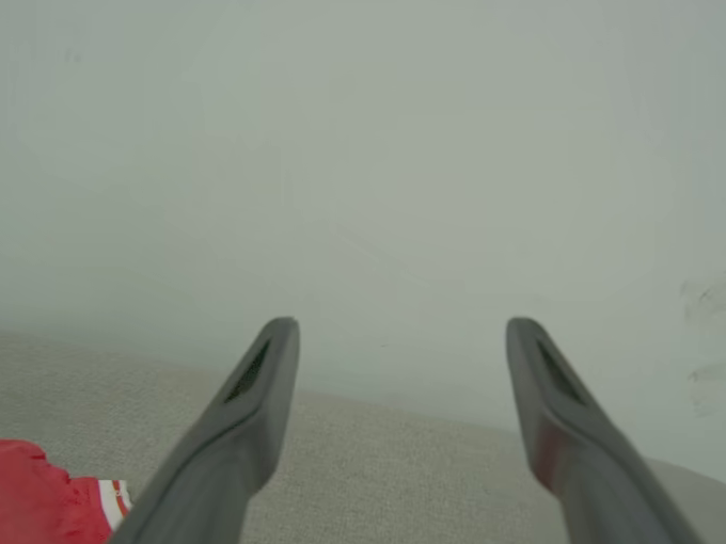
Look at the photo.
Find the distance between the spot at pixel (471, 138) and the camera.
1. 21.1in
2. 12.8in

1. 21.1in

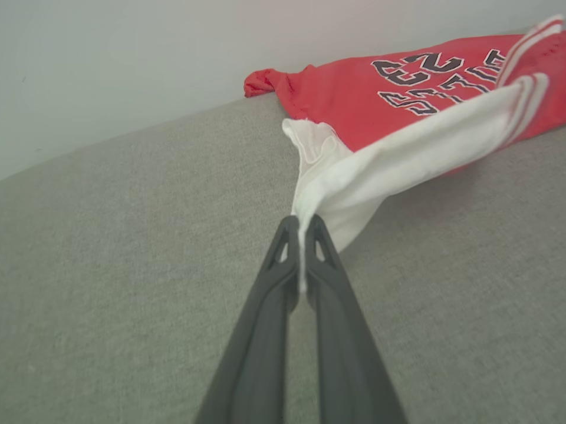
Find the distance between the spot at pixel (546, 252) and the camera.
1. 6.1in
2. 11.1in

1. 6.1in

